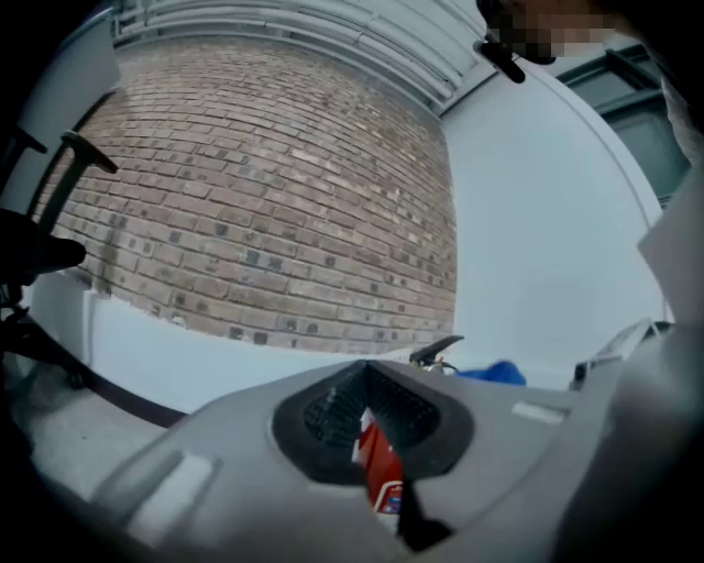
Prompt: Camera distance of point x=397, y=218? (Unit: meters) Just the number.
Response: 0.739

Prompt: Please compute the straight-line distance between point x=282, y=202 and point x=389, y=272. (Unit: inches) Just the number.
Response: 19.4

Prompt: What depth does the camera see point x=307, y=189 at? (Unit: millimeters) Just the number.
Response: 556

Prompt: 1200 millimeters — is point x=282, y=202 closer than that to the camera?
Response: yes

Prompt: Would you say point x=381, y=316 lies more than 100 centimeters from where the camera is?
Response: no

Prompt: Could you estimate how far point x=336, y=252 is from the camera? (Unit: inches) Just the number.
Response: 23.1

